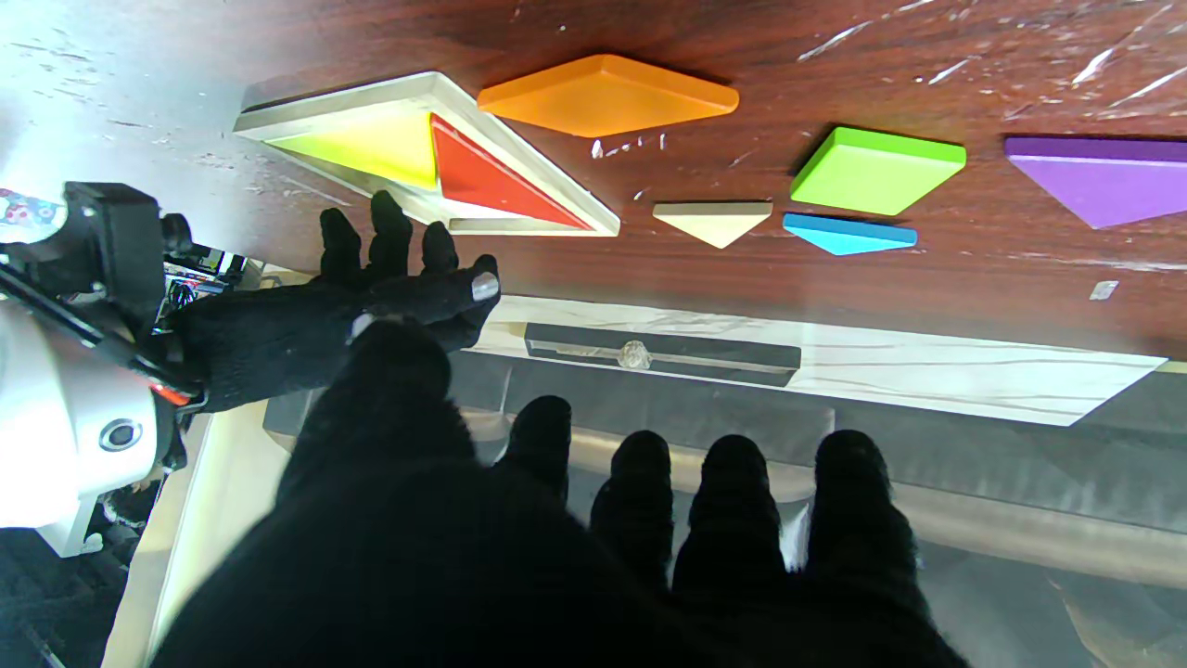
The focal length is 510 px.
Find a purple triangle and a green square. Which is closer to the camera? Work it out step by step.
Purple triangle: pixel (1115, 179), depth ≈ 17.4 cm
Green square: pixel (872, 170), depth ≈ 19.5 cm
Depths: 17.4 < 19.5
Closer to the camera: purple triangle
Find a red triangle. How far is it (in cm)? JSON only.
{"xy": [479, 182], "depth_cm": 25.7}
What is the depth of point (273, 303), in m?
0.22
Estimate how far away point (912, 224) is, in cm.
25.5
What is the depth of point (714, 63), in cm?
16.3
